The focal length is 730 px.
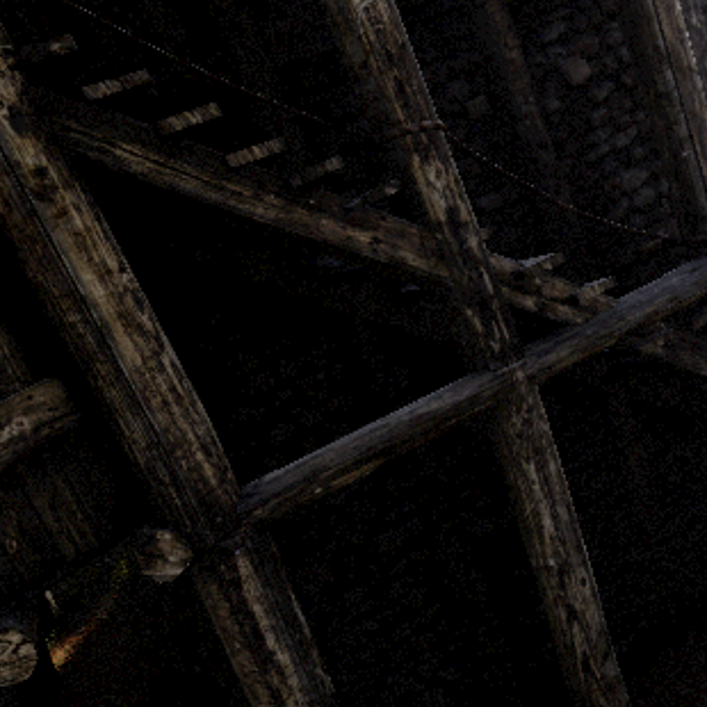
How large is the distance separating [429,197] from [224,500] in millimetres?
2382

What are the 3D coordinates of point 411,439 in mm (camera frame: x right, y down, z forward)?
(401, 621, 4927)

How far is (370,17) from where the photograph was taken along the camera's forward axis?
16.2ft

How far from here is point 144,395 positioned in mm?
4289

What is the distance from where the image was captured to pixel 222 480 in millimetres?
4453

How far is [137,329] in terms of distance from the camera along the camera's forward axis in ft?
14.2

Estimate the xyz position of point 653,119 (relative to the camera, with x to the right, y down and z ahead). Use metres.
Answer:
(2.35, -1.73, 6.07)

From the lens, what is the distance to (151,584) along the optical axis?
13246mm

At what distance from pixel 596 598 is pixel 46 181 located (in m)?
4.73

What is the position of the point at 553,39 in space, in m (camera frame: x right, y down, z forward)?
(2.07, -3.08, 8.22)

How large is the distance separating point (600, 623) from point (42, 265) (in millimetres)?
4686

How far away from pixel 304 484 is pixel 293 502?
5.4 inches

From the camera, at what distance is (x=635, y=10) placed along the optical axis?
5.88 m

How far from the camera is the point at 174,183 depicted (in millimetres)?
4538

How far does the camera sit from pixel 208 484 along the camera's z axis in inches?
173

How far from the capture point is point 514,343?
207 inches
